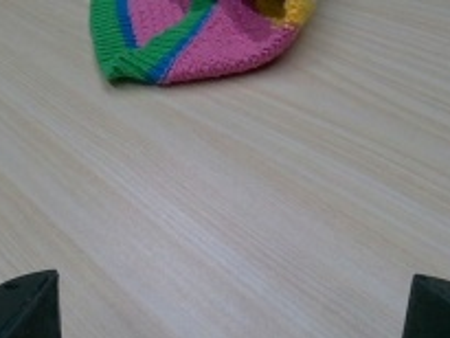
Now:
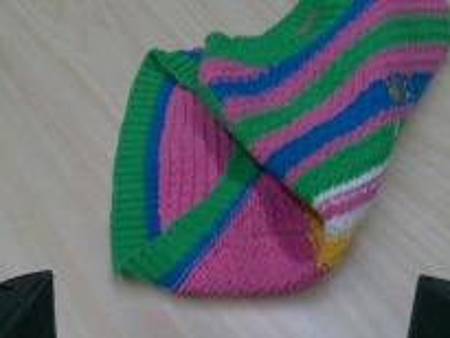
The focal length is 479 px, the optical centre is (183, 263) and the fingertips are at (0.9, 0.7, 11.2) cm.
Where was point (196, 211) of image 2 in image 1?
[170, 31]
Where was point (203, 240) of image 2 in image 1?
[180, 42]
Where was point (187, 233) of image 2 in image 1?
[165, 42]
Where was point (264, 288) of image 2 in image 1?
[244, 58]
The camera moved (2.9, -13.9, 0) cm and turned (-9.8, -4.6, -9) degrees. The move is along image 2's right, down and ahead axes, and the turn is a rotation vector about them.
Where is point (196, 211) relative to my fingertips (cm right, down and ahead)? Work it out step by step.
Match in image 1: (170, 31)
Lens distortion: small
Corrected for the turn = (170, 31) rotated by (9.8, 4.6, 9) degrees = (257, -77)
Shift in y = -77 - 211 = -288 px
Pixels from centre = -77 - 263 = -340 px
Depth = (focal length * move down - pixels from centre * move ahead) / shift = (479 * (-13.9) - (-340) * 0) / (-288) = (-6658.1 - 0) / (-288) = -6658.1 / (-288) = 23.1 cm
Right of the camera = (x - centre x) * depth / focal length = (196 - 183) * 23.1 / 479 = 0.6 cm
Down from the camera = (y - centre y) * depth / focal length = (211 - 263) * 23.1 / 479 = -2.5 cm
From the fingertips = (right, down, depth) - fingertips = (0.6, -2.5, 23.1) - (0.9, 0.7, 11.2) = (-0.3, -3.2, 11.9) cm
Would closing now pinch that exact spot? no
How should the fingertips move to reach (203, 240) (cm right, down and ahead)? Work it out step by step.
Match in image 1: (180, 42)
Lens distortion: small
Corrected for the turn = (180, 42) rotated by (9.8, 4.6, 9) degrees = (265, -63)
Shift in y = -63 - 240 = -303 px
Pixels from centre = -63 - 263 = -326 px
Depth = (focal length * move down - pixels from centre * move ahead) / shift = (479 * (-13.9) - (-326) * 0) / (-303) = (-6658.1 - 0) / (-303) = -6658.1 / (-303) = 22.0 cm
Right of the camera = (x - centre x) * depth / focal length = (203 - 183) * 22.0 / 479 = 0.9 cm
Down from the camera = (y - centre y) * depth / focal length = (240 - 263) * 22.0 / 479 = -1.1 cm
From the fingertips = (right, down, depth) - fingertips = (0.9, -1.1, 22.0) - (0.9, 0.7, 11.2) = (0.0, -1.8, 10.8) cm
Would closing now pinch that exact spot? no
